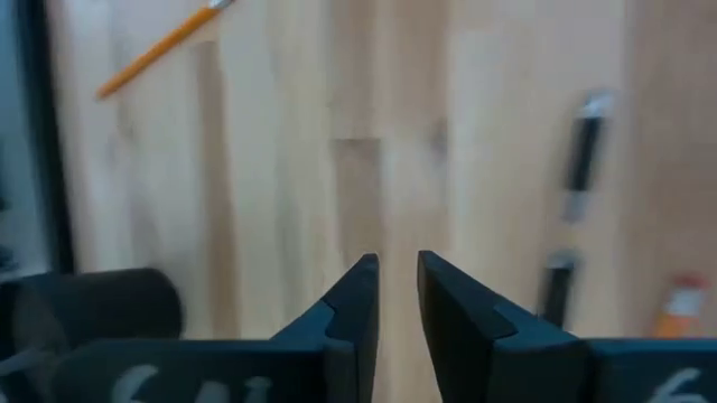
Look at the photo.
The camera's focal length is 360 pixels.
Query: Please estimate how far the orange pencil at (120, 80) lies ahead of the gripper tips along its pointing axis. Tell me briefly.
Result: 249 millimetres or so.
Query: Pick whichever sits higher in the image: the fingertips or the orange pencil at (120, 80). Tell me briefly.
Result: In the image, the orange pencil at (120, 80) appears higher than the fingertips.
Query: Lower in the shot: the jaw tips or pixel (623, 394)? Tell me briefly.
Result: Pixel (623, 394) is lower in the shot.
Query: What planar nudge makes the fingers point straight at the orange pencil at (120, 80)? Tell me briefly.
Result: 231 millimetres left and 51 millimetres up.
